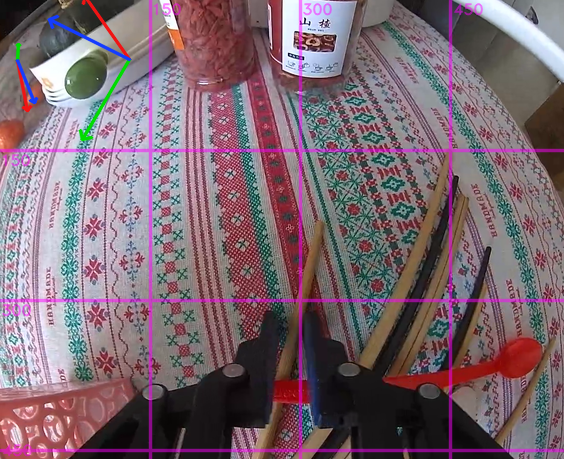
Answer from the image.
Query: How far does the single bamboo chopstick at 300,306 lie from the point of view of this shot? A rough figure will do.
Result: It's roughly 124 mm from the lens.
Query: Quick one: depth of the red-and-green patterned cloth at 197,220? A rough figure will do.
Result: About 142 mm.
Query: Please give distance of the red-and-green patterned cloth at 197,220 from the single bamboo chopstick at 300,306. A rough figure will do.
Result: I get 73 mm.
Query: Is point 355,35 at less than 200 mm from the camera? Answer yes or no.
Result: yes
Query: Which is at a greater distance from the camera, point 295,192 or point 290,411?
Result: Point 295,192, it's more distant.
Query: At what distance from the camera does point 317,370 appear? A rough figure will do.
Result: The camera is 77 mm from point 317,370.
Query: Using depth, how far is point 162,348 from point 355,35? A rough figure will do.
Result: Around 210 mm, point to point.
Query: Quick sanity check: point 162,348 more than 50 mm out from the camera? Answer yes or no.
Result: yes
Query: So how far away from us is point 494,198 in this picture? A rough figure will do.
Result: Approximately 146 mm.
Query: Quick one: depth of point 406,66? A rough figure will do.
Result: Depth: 191 mm.
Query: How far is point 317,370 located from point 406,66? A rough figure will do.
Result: I get 253 mm.
